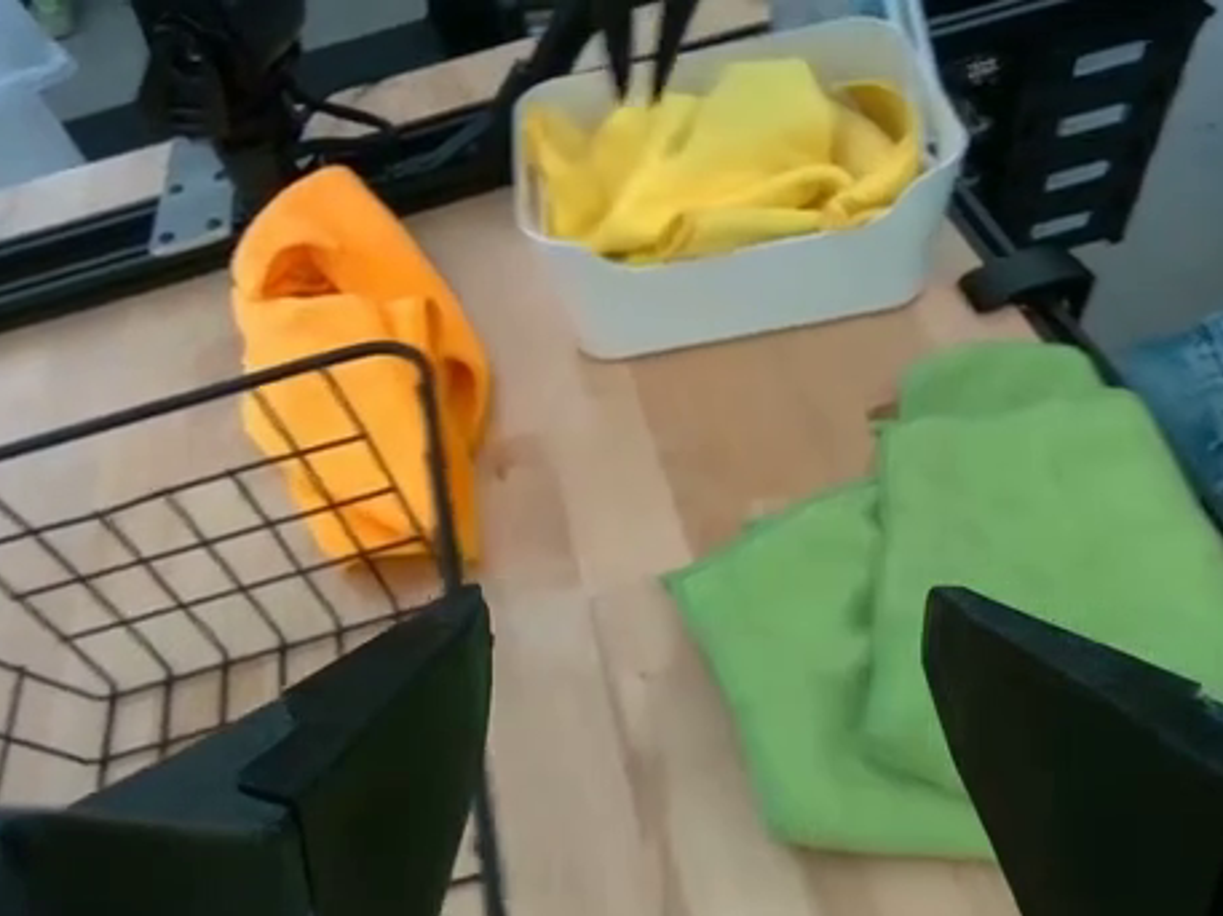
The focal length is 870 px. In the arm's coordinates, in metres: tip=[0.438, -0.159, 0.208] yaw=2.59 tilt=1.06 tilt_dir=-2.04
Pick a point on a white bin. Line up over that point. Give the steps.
White bin: pixel (737, 196)
Where the gripper would land: below the picture
Gap right in the picture ≈ 0.020 m
Gap up in the picture ≈ 0.299 m
Picture right, in the arm's axes = (cos(yaw), sin(yaw)) = (cos(2.59), sin(2.59)) = (-0.852, 0.524)
Picture up, in the arm's axes = (-sin(yaw), cos(yaw)) = (-0.524, -0.852)
Move = gap right × picture right + gap up × picture up = 0.020 × (-0.852, 0.524) + 0.299 × (-0.524, -0.852) = (-0.174, -0.244) m
Goal = tip + move = (0.438, -0.159) + (-0.174, -0.244) = (0.264, -0.403) m
Length of the move = √((-0.174)² + (-0.244)²) = 0.300 m
Lined up before the move (within 0.02 m)? 0.300 ≥ 0.02, so no
